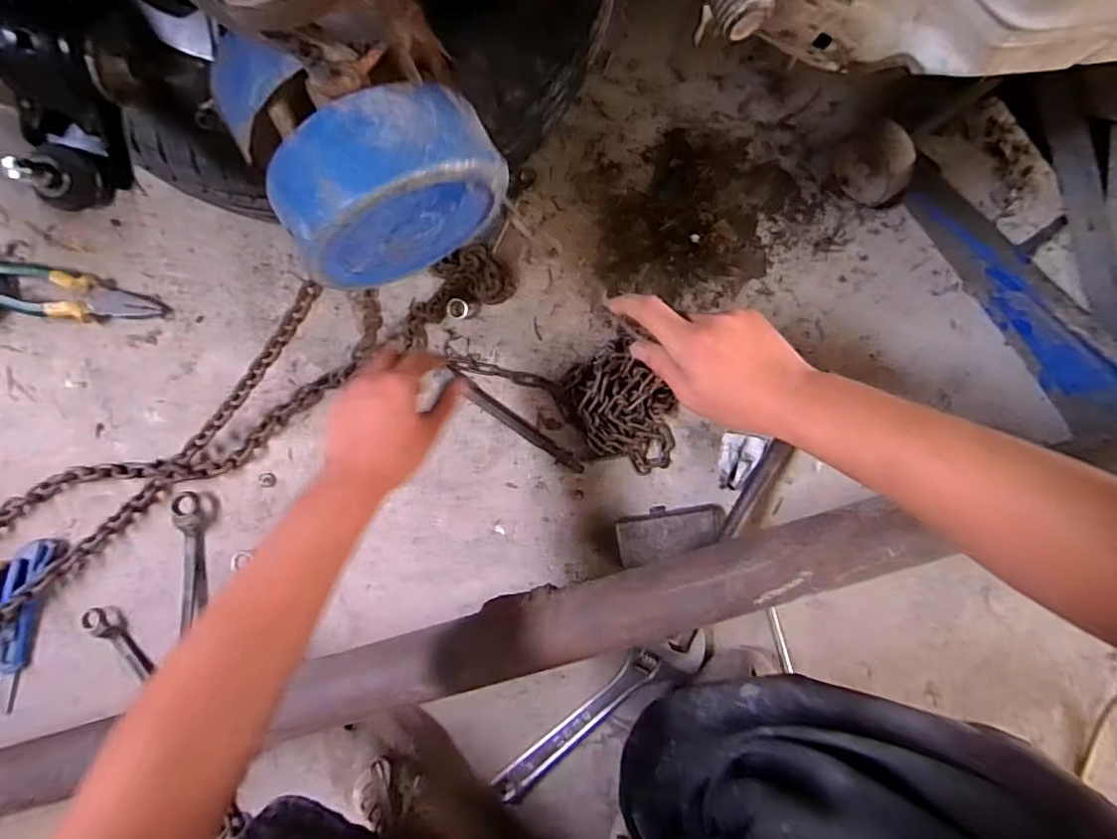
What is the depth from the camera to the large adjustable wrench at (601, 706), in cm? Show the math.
Edges: (492, 787), (707, 631)
True size across the line of sight ~ 29.8 cm
Size in pixels = sqrt((707 - 492)**2 + (787 - 631)**2) = 266 px
Focal length ~ 560 px
Depth = focal length * true size / size in pixels = 560 * 29.8 / 266 = 62.7 cm
